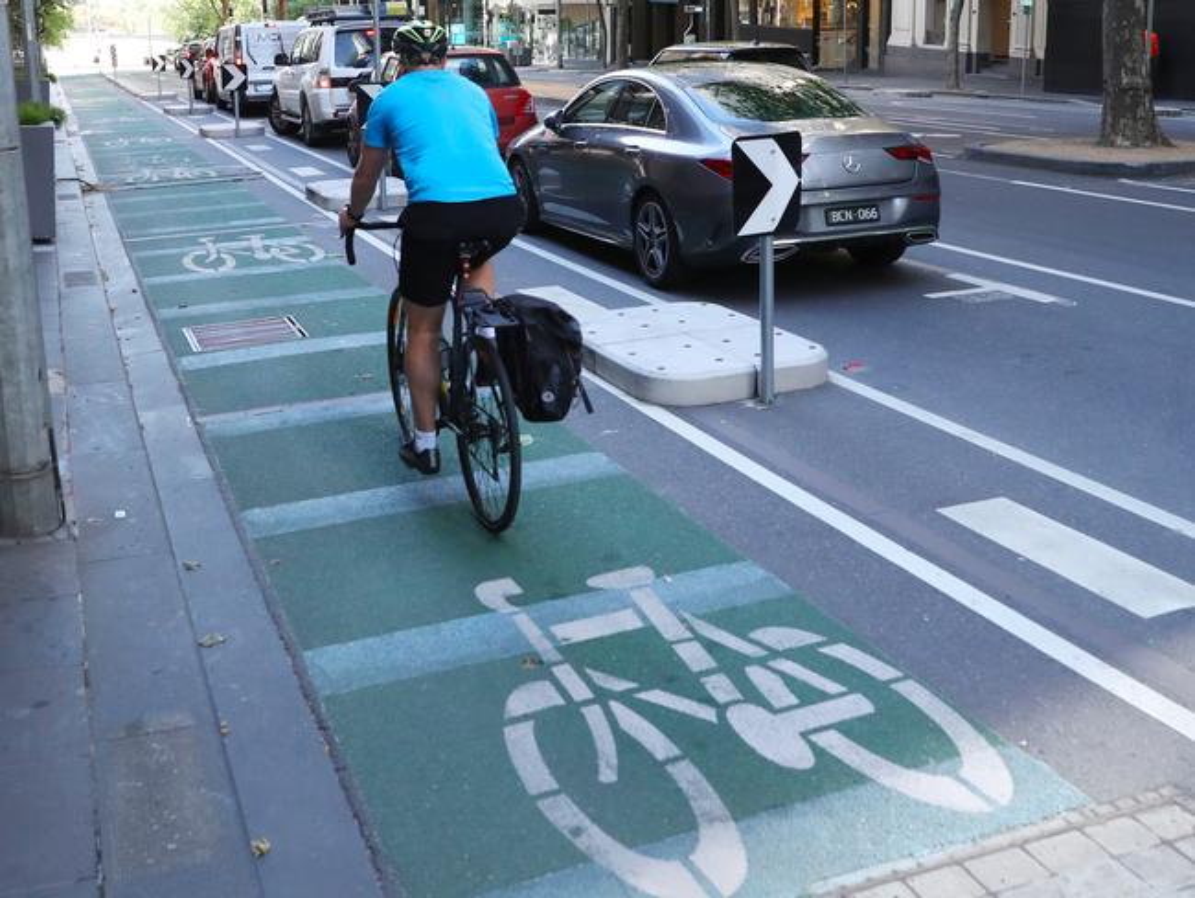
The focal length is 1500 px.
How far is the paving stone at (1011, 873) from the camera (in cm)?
359.6
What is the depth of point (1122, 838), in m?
3.734
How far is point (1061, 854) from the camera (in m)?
3.664
